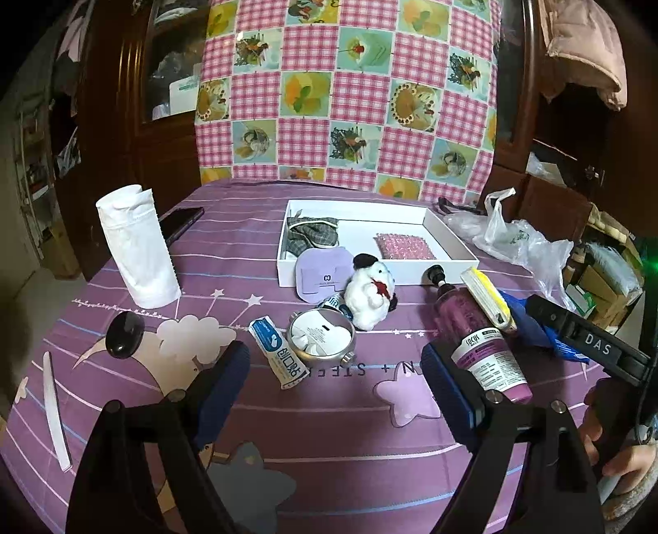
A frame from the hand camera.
Which is at less depth: the surface at 472,360 or the surface at 400,325? The surface at 472,360.
is the surface at 404,100 nearer to camera compared to the surface at 262,473
(yes/no) No.
Which of the surface at 314,104 or the surface at 416,163 is the shorter distance from the camera? The surface at 314,104.
